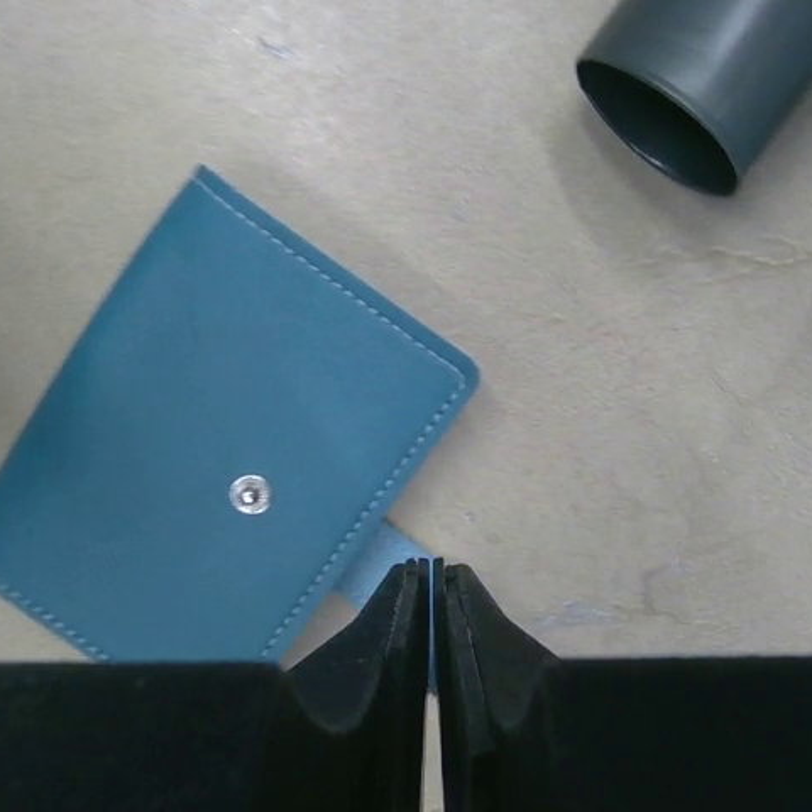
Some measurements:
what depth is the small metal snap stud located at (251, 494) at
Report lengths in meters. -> It's roughly 0.159 meters from the lens.
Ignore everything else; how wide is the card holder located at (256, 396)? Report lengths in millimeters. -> 75 millimeters or so.
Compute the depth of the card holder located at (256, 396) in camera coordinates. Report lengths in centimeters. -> 15.7 centimeters.
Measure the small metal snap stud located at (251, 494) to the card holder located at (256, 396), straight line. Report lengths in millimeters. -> Estimated: 21 millimeters.
